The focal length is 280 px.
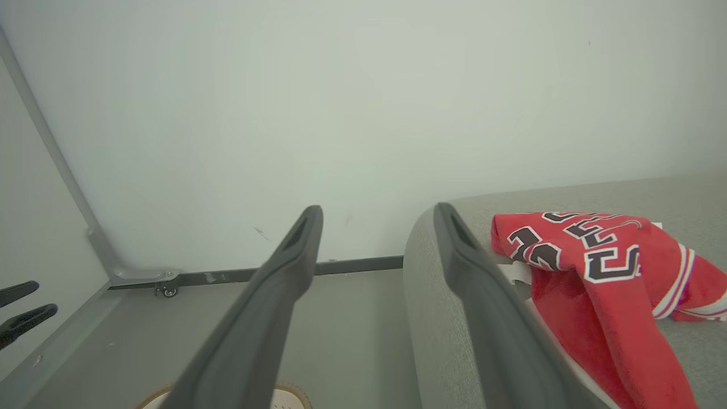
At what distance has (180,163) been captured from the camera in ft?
2.427

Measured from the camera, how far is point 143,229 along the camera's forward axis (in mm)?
833

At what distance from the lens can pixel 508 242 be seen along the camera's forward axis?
0.926 feet

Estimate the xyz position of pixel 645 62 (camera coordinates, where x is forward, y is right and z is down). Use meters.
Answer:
(0.588, 0.616, -0.359)

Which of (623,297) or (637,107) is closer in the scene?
(623,297)

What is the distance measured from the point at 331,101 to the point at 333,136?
80 mm

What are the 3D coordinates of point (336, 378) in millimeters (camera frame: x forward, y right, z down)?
(619, -64, 338)

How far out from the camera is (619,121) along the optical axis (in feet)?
2.153

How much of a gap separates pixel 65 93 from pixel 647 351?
1110 mm

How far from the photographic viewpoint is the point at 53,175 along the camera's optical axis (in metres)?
0.717

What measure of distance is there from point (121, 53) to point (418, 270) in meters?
0.805

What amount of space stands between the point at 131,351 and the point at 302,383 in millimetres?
485

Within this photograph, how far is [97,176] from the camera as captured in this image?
29.72 inches

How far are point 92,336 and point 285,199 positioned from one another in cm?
67.1

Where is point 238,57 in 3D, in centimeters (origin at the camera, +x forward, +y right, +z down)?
(61.5, -28.0, -37.1)

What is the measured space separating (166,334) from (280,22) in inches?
32.58

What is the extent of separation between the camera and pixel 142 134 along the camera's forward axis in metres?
0.704

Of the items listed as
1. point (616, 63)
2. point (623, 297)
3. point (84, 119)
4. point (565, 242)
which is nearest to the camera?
point (623, 297)

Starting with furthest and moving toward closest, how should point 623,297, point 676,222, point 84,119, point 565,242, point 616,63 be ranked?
point 84,119
point 616,63
point 676,222
point 565,242
point 623,297

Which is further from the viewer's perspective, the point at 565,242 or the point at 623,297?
the point at 565,242

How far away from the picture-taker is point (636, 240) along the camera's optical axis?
19.0 cm

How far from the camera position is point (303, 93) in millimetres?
650

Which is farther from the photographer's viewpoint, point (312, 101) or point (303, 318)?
point (303, 318)
